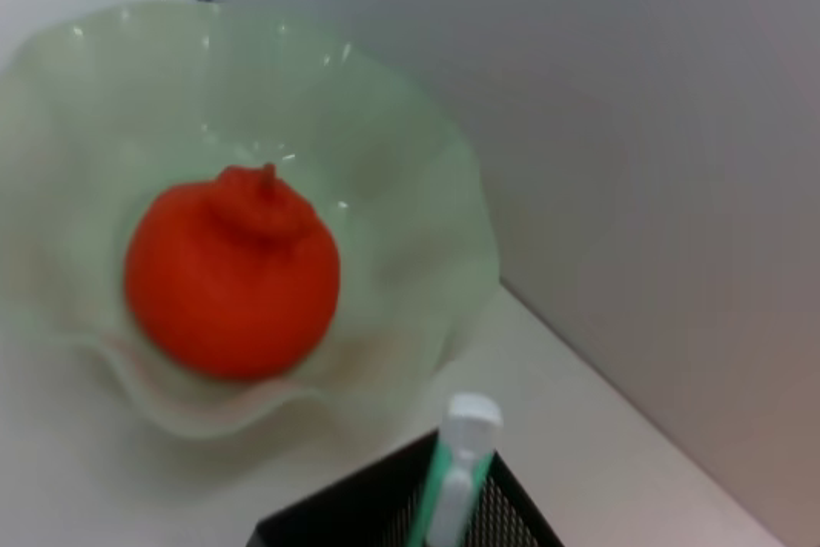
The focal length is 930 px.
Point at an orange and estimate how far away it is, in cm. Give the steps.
Location: (232, 275)
Opposite edges: (157, 197), (308, 354)
Apparent size = sqrt((308 - 157)^2 + (354 - 197)^2) = 218 px
True size ≈ 8.5 cm
Distance from the camera = focal length * true size / apparent size = 930 * 8.5 / 218 = 36.3 cm
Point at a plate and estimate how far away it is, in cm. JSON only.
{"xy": [447, 212], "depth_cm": 39.9}
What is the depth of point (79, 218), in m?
0.392
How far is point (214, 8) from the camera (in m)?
0.434
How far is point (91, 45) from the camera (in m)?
0.402
